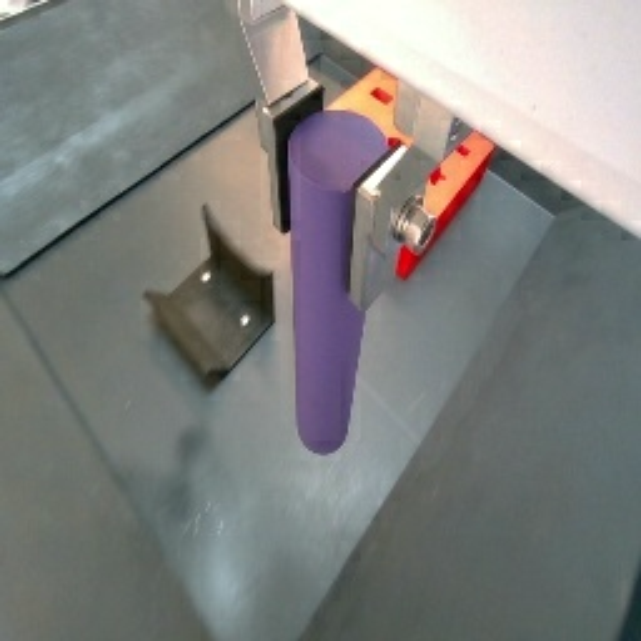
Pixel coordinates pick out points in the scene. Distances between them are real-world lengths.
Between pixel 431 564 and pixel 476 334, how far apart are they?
10.18 inches

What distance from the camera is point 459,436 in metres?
0.403

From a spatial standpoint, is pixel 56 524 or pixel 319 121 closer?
pixel 319 121

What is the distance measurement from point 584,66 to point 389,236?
0.062 meters

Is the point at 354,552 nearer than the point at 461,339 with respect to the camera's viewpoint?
Yes

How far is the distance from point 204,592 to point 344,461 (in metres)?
0.168

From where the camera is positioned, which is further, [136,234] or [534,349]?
[136,234]

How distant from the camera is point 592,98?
2.38 inches

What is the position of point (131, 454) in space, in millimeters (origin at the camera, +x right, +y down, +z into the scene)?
(-196, 109, 419)

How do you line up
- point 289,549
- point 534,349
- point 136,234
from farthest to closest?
point 136,234
point 534,349
point 289,549

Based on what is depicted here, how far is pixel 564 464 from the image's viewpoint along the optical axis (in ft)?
1.018

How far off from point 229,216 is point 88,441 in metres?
0.293

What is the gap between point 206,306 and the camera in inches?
19.57

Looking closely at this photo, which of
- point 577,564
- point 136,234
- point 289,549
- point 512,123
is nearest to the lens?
point 512,123

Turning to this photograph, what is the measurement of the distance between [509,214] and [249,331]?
16.75 inches

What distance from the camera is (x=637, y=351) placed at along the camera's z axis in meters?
0.340

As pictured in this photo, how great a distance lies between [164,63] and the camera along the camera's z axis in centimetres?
61.3

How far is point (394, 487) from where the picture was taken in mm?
408

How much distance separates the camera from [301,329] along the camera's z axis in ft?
0.561

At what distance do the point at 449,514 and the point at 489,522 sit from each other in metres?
0.036

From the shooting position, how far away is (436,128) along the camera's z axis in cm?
9.7

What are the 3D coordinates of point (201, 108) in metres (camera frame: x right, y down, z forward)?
(-0.185, -0.263, 0.645)

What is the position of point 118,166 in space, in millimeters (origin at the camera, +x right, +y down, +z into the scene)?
(-290, -172, 579)
